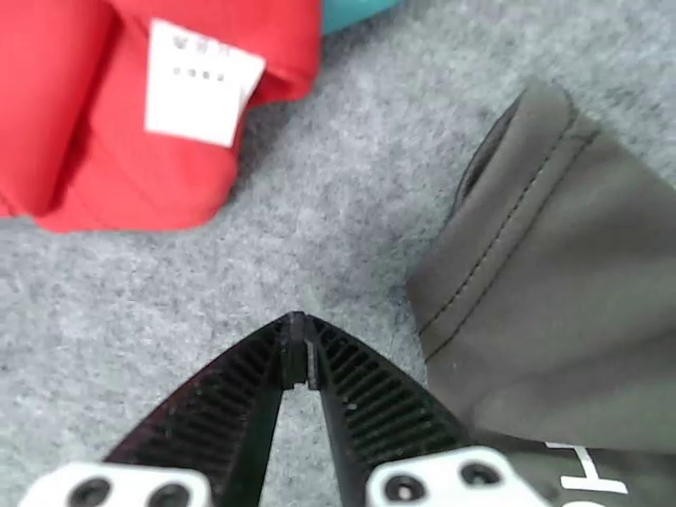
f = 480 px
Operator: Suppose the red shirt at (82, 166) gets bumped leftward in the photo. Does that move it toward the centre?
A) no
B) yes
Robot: A
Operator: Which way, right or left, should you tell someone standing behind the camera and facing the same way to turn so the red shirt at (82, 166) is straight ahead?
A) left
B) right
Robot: A
